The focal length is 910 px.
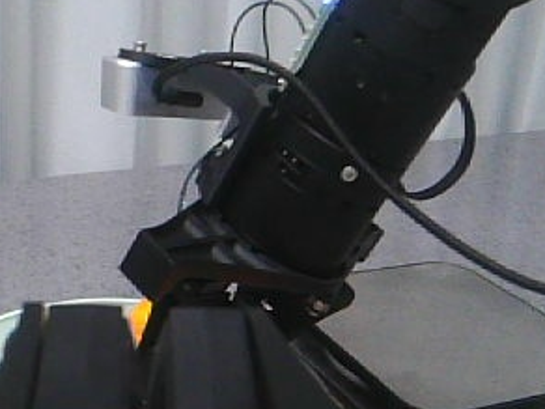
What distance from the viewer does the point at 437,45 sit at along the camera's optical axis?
33.3 cm

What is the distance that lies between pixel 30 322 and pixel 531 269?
624mm

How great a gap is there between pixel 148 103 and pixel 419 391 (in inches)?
7.36

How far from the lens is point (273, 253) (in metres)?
0.358

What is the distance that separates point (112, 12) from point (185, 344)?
682 mm

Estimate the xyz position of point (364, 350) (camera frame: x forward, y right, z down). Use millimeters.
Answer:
(483, 46, 74)

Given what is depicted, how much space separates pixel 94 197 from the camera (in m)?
0.755

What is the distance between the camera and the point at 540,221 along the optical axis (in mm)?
794

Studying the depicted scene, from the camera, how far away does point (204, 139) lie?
0.868m

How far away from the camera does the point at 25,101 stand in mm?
777

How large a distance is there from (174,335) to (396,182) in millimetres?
255

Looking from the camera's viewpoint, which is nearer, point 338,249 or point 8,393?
point 8,393

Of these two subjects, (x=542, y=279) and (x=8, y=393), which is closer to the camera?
(x=8, y=393)

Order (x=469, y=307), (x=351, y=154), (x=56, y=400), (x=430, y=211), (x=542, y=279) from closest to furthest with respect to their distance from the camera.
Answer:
1. (x=56, y=400)
2. (x=351, y=154)
3. (x=469, y=307)
4. (x=542, y=279)
5. (x=430, y=211)

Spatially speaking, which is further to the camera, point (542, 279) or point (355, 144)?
point (542, 279)

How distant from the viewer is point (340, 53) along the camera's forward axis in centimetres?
34.2

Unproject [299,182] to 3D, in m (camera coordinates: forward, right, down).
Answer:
(0.347, 0.010, -0.008)

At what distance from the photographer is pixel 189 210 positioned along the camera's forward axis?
0.369 metres

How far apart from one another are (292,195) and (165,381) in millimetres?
251

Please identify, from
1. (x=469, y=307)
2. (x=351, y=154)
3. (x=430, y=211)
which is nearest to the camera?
(x=351, y=154)

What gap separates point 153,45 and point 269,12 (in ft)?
0.375

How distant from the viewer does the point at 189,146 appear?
0.863 m

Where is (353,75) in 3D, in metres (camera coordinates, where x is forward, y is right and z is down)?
(0.341, 0.029, -0.047)
